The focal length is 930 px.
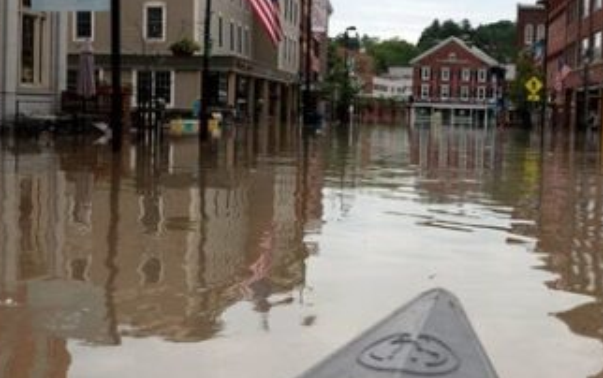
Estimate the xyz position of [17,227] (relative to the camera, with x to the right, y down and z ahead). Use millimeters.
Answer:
(-2241, 300, 7793)

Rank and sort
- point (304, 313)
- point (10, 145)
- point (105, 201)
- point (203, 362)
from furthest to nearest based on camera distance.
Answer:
point (10, 145) > point (105, 201) > point (304, 313) > point (203, 362)

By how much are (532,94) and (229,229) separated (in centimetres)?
4631

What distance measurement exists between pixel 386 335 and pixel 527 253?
4564 mm

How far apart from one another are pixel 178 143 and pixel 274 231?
638 inches

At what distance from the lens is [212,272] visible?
6006mm

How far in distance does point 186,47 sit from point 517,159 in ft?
89.6

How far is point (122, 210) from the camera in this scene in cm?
913

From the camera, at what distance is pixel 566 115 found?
6265cm

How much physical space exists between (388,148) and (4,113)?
993 cm

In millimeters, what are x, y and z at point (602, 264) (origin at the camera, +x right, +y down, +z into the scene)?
(2115, 537, 6352)

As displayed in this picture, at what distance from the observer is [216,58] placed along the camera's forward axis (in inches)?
1930

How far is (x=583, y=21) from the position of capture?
189ft

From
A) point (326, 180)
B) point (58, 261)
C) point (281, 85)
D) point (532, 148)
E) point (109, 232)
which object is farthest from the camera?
point (281, 85)

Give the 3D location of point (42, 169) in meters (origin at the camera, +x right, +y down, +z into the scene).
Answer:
(-3.59, -0.29, 13.59)

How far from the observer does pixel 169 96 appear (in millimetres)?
48013

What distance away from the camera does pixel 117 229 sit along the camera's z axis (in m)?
7.85

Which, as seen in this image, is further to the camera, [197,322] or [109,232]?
[109,232]

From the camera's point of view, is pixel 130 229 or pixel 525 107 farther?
pixel 525 107

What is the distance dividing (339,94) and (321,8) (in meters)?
42.3

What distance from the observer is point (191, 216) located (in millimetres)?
8799

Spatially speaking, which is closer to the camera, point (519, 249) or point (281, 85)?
point (519, 249)

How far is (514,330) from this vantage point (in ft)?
14.9
